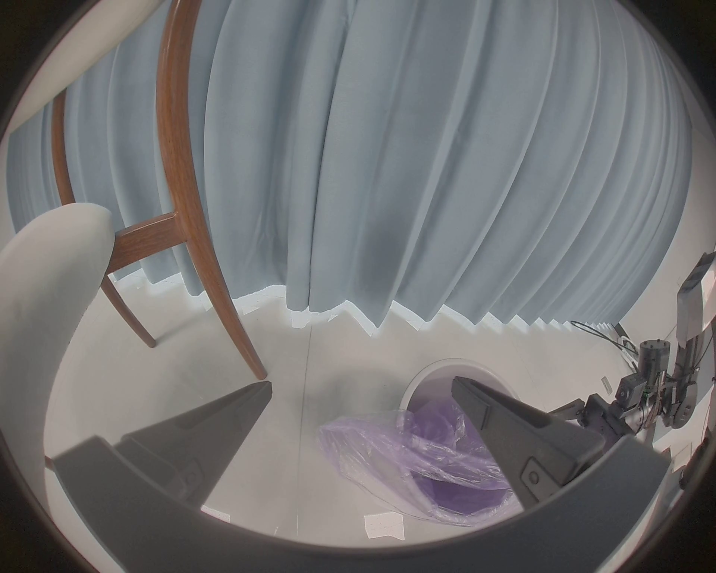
In camera coordinates, the point at (252,177) has a depth of 0.336 m.
Comparing the point at (431,209) and the point at (498,384), the smaller distance from the camera belongs to the point at (498,384).
When the point at (309,279) and the point at (450,335) are compared by distance to the camera, the closer is the point at (309,279).
From the point at (252,177) to the point at (484,200) it is 0.514 m.
The photo places the point at (484,200) at a depth of 0.372 m.
Seen from the camera, the point at (272,427) lies at a depth of 0.330 m.
